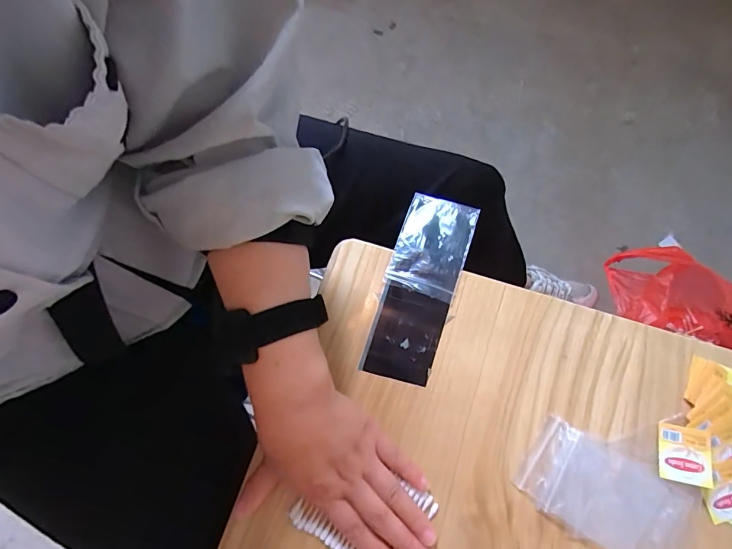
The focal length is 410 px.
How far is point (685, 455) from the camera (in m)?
0.33
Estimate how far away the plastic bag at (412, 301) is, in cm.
37.8
